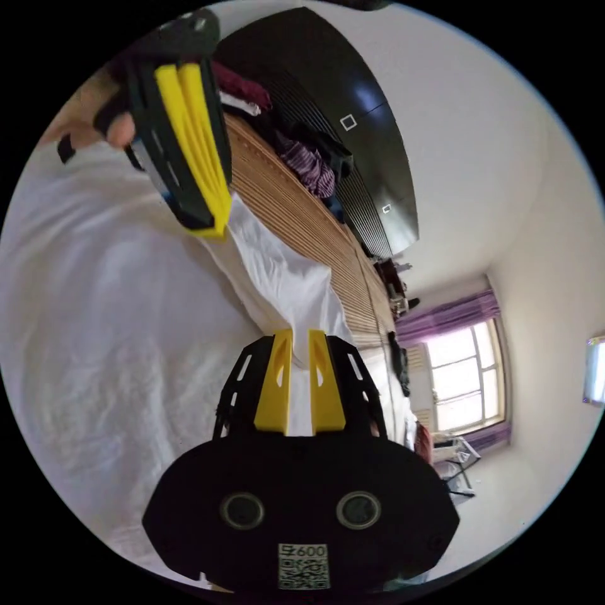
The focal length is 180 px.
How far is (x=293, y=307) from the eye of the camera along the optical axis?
0.296 metres

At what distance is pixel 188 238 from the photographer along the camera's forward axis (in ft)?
0.553

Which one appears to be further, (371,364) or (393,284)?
(393,284)

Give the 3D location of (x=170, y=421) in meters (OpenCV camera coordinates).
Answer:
(-0.108, 0.093, 0.107)

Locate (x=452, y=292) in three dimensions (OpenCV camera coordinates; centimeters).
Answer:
(385.4, -46.0, 348.6)

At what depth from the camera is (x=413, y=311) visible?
4017 millimetres

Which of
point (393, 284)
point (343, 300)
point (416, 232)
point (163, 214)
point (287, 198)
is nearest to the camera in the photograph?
point (163, 214)

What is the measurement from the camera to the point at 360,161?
920 millimetres

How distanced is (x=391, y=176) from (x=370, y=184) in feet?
0.617

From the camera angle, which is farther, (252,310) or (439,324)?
(439,324)

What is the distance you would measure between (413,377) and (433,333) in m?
1.193

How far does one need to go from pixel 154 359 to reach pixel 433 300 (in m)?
5.077

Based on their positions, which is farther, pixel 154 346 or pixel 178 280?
pixel 178 280

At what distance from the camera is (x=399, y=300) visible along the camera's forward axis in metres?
2.345

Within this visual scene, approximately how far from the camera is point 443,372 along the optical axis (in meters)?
3.420

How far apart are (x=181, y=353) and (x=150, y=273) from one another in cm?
8.1

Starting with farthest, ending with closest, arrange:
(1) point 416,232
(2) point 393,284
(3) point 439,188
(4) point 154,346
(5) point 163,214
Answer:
1. (2) point 393,284
2. (1) point 416,232
3. (3) point 439,188
4. (5) point 163,214
5. (4) point 154,346

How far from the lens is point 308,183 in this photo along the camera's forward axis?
0.588m

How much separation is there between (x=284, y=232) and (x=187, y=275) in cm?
26.3

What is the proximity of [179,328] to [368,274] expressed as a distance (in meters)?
1.250

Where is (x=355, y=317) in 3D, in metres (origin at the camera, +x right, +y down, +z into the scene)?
(0.197, 0.024, 0.599)

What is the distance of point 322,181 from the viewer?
0.649m

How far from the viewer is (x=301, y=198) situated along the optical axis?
0.529 m
